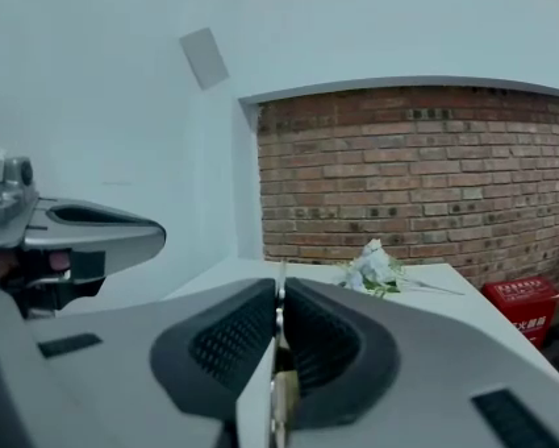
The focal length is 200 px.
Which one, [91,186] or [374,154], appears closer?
[91,186]

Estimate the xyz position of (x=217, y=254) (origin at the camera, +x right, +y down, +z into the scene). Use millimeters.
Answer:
(-254, 133, 814)

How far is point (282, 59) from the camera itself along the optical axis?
61.6 cm

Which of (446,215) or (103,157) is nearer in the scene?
(103,157)

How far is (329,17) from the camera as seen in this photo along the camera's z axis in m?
0.519

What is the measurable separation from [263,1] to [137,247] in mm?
1096

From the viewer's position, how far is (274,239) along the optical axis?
3.128 feet

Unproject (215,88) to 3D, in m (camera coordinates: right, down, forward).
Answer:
(-0.272, -0.550, 0.676)

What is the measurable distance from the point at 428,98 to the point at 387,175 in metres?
0.397

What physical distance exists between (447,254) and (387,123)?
0.636 m

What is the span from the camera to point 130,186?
0.478 m

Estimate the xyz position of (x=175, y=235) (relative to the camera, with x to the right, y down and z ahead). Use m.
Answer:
(-0.360, 0.049, 0.654)

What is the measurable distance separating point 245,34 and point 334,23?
0.396 metres

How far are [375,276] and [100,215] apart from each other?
0.507 metres

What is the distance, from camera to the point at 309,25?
1.797ft

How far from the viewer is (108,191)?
0.416 meters

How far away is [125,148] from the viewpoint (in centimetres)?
44.3

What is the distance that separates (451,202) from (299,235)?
0.688 meters

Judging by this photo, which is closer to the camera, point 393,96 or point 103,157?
point 103,157

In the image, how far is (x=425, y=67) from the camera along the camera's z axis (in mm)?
487

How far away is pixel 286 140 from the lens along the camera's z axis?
842mm
